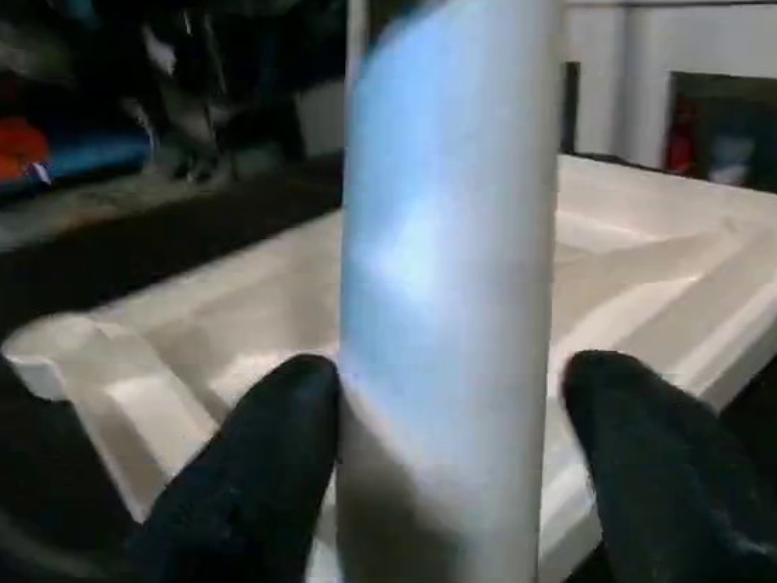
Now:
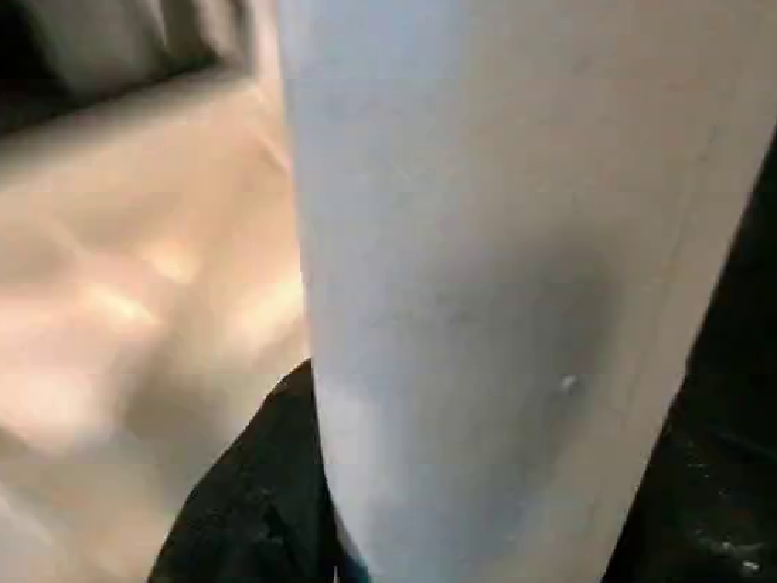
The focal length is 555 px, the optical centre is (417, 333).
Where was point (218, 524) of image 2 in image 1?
on the gripper
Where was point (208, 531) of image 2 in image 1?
on the gripper
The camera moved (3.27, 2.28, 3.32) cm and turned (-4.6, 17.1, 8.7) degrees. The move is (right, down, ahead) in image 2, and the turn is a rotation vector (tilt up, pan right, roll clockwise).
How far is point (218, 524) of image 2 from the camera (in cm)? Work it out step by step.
In image 1: it moves with the camera, so can't triangulate
Depth by eye ≈ 6.3 cm
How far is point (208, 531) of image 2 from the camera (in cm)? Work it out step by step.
In image 1: it moves with the camera, so can't triangulate
Depth by eye ≈ 6.2 cm
